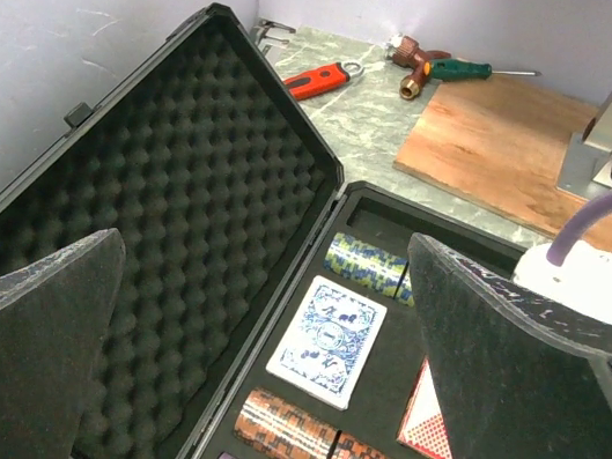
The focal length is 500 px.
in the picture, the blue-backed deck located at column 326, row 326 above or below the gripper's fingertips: below
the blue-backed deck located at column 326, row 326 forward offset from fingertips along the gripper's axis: 3.4 in
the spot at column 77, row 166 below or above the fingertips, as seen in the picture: above
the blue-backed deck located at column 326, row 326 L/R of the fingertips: right
